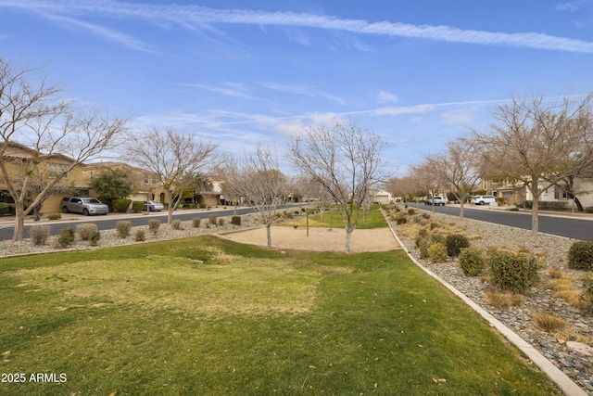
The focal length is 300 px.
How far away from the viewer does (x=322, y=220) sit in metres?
31.5

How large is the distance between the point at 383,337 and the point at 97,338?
12.4 ft

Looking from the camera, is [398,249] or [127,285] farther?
[398,249]

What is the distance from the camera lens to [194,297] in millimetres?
5945

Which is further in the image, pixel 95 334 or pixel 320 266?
pixel 320 266

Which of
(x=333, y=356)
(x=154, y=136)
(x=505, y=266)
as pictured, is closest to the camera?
(x=333, y=356)

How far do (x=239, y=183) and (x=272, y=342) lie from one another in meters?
16.4

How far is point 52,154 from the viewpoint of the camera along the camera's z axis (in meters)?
13.2

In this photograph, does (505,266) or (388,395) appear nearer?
(388,395)

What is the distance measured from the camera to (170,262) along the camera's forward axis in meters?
9.97

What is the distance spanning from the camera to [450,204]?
64.7 meters

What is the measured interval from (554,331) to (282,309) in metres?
4.15

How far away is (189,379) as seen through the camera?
310cm

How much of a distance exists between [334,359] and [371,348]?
569 mm

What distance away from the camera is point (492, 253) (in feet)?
24.1

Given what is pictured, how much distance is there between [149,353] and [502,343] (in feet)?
14.8

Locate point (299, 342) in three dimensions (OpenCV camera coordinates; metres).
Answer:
(0.04, 1.89, 3.98)

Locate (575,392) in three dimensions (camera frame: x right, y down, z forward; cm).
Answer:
(277, 193, 302)

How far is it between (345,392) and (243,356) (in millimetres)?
1250

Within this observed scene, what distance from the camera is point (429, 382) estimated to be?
3.14 m

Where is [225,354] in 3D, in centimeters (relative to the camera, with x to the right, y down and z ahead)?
(-84, 185, 361)

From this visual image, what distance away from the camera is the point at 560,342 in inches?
163

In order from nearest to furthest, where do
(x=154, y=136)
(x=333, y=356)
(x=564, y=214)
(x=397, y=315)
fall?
(x=333, y=356)
(x=397, y=315)
(x=154, y=136)
(x=564, y=214)
